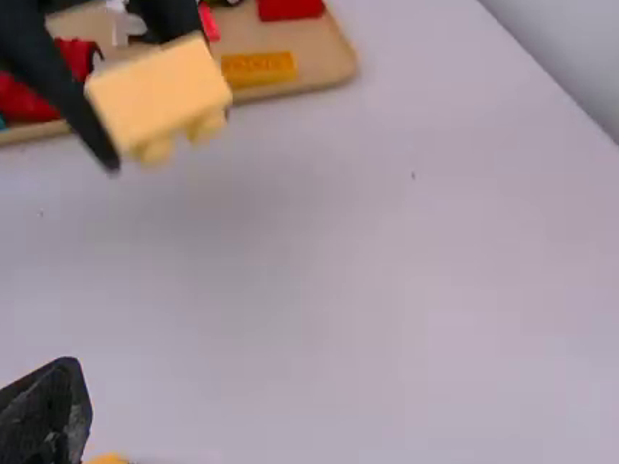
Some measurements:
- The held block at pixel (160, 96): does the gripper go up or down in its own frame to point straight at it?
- up
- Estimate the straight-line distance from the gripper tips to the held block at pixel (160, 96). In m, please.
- 0.097 meters
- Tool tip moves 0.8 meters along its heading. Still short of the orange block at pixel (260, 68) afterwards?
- no
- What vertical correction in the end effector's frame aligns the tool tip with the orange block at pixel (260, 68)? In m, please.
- down 0.050 meters
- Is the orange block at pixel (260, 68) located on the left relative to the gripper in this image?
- yes
